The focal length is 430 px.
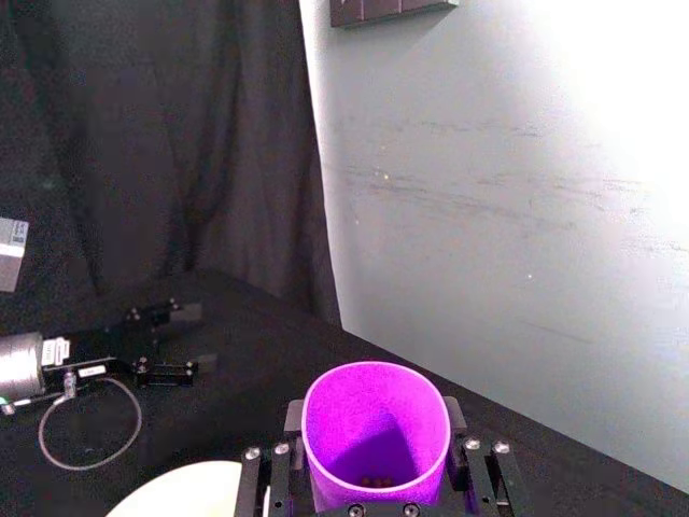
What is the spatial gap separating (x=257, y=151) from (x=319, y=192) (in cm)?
16.4

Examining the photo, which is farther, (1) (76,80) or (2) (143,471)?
(1) (76,80)

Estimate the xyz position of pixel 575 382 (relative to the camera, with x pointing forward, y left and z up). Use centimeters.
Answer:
(71.6, -39.4, -21.0)

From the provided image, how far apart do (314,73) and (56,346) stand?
76.5 cm

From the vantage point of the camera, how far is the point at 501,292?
767 millimetres

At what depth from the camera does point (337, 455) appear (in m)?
0.165

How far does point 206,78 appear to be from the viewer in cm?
82.8

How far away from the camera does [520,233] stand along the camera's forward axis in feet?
2.331

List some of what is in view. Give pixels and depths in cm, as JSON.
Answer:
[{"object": "cup", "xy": [377, 415], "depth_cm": 16.4}]

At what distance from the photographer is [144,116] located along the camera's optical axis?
784 millimetres

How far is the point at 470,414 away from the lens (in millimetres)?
472

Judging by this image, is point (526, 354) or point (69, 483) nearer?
point (69, 483)

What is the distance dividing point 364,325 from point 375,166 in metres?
0.404

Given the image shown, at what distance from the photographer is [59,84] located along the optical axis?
2.289 ft

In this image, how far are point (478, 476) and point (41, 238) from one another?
0.831 m

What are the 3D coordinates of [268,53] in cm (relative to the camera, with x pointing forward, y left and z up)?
(86.1, 15.3, 42.1)

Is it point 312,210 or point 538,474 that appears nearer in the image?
point 538,474

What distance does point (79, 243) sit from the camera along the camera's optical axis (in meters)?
0.772
